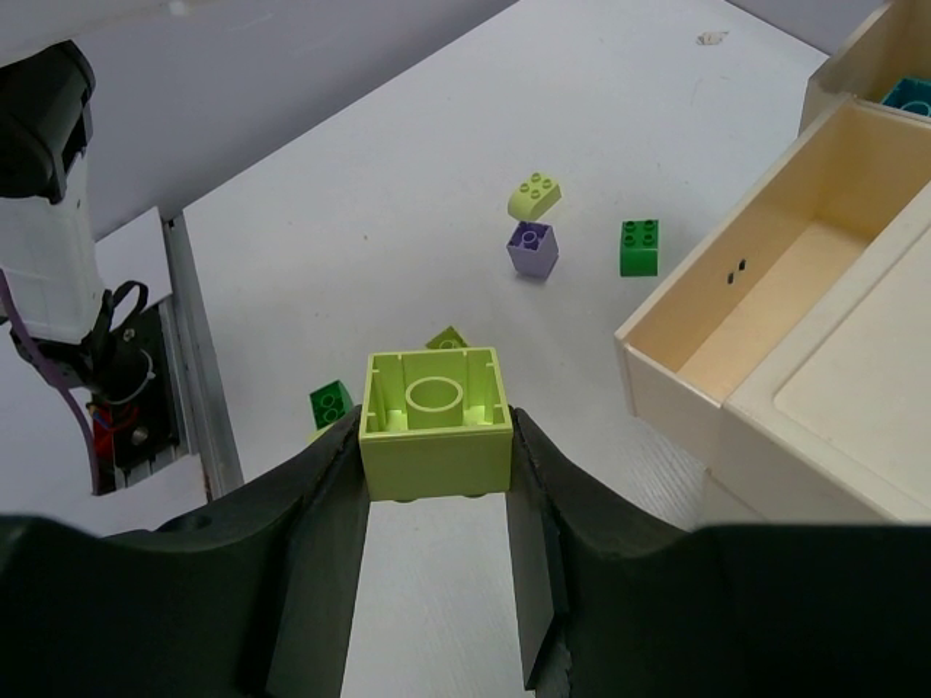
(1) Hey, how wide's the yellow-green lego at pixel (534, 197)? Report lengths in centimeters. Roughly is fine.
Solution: Looks like 4 centimeters.
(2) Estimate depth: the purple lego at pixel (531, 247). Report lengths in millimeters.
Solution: About 513 millimeters.
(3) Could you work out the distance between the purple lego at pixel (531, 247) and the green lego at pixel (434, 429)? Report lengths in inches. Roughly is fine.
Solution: Around 16 inches, point to point.
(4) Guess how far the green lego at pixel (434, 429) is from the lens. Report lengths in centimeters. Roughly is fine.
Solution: Close to 12 centimeters.
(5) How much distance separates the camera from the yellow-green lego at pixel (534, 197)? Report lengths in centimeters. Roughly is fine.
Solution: The depth is 56 centimeters.
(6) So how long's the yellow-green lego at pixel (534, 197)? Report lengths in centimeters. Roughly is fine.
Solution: About 5 centimeters.
